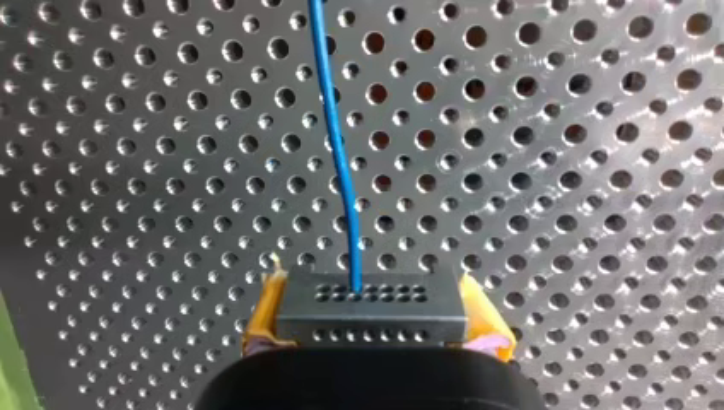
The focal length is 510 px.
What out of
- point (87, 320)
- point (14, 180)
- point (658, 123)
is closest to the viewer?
point (658, 123)

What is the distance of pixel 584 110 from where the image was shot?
208 mm

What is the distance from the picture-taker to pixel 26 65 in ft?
0.774

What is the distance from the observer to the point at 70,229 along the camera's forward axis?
0.267 m

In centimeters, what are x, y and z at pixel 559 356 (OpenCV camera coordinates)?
(9.7, 6.8, 25.7)

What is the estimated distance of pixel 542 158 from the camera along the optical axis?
221 millimetres

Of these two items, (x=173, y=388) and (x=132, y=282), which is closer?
(x=132, y=282)

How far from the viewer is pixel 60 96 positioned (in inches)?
9.36

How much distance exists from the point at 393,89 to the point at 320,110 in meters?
0.033

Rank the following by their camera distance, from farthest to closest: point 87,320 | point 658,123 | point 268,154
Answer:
point 87,320 > point 268,154 > point 658,123

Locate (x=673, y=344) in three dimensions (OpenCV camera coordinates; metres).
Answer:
(0.147, 0.059, 0.245)

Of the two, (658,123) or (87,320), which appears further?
(87,320)

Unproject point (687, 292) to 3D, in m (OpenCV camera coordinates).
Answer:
(0.146, 0.033, 0.233)

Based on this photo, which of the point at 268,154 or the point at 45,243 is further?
the point at 45,243

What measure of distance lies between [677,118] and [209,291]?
0.753ft

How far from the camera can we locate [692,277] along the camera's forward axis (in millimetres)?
230

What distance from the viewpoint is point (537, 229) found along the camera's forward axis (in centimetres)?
23.1

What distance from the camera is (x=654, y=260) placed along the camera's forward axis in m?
0.233

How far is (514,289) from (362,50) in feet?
0.427

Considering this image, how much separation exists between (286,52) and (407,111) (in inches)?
2.27

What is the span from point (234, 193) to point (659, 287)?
0.201m

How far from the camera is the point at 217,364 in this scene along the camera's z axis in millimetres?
291

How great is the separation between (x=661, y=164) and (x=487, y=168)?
0.228 feet
